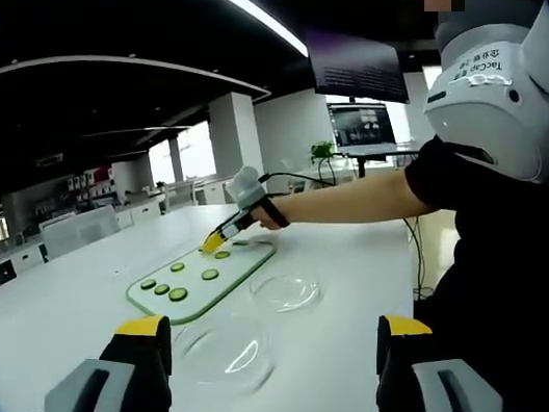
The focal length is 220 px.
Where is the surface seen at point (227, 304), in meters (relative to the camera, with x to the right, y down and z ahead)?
(-0.067, 0.139, 0.285)

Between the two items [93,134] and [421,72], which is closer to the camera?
[421,72]

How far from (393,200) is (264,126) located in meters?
5.274

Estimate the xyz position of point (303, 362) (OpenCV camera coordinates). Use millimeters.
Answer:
(27, 148, 169)

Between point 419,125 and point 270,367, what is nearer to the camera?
point 270,367

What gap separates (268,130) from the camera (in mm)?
5202

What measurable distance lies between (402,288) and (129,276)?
0.528 meters

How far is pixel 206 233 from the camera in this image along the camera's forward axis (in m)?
0.658

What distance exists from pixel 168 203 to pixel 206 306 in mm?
2733

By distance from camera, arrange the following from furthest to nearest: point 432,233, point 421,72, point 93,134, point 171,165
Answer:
point 171,165, point 93,134, point 421,72, point 432,233

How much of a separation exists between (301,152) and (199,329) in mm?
4936

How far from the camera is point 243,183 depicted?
1.420ft

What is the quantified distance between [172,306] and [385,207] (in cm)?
39.3

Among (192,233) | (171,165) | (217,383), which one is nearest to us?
(217,383)

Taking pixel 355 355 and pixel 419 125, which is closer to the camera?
pixel 355 355

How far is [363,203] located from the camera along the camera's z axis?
0.382 metres

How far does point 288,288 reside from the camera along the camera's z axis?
0.305 meters

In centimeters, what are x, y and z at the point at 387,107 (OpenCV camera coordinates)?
(59.1, -51.8, 96.2)

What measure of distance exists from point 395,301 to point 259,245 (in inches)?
12.74

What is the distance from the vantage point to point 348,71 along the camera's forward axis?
0.810m

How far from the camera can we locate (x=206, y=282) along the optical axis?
13.47 inches

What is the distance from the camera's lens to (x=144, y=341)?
0.067 metres

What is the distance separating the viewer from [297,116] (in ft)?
15.658
